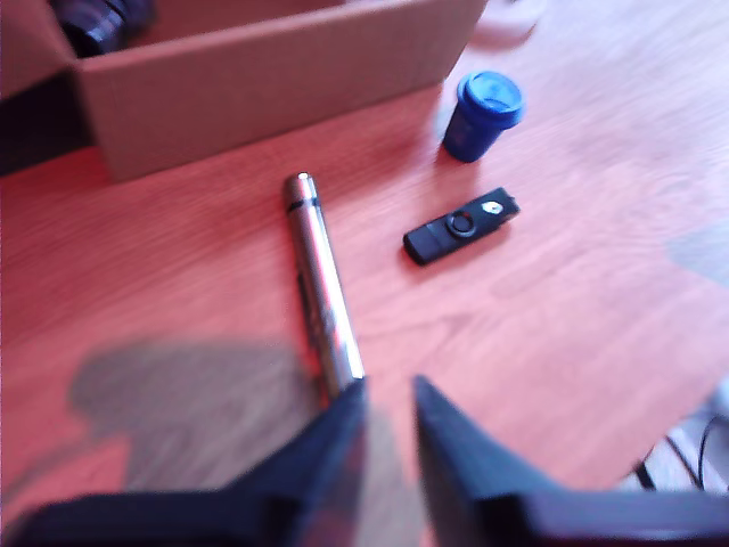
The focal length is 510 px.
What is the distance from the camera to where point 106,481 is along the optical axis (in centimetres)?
18.6

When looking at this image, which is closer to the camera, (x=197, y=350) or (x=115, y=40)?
(x=197, y=350)

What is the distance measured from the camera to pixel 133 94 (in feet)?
0.652

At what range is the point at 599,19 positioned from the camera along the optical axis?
1.329ft

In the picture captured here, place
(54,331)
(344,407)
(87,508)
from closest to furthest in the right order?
(87,508) → (344,407) → (54,331)

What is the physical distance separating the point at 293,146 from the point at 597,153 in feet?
0.641

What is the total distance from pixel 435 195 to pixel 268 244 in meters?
0.097

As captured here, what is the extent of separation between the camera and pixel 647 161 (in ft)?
1.120

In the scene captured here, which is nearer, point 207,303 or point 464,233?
point 207,303

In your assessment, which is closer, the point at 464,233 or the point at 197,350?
the point at 197,350

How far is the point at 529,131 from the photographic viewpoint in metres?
0.326

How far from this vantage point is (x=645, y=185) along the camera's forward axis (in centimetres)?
33.0

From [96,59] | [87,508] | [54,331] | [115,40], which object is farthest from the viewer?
[115,40]

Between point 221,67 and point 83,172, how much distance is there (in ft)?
0.275

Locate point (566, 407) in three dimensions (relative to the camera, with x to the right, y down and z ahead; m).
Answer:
(0.090, 0.059, 0.245)

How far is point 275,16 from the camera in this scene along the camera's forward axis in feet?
1.028

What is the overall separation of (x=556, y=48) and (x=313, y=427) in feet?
1.198

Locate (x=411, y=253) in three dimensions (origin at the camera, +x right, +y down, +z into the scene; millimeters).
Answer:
(17, -15, 257)

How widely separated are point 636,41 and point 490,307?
28.7 centimetres

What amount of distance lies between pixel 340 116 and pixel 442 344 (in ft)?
0.467

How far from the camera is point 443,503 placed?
0.096m

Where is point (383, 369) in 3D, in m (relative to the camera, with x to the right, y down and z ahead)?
(0.003, 0.039, 0.230)

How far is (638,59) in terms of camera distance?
393 mm
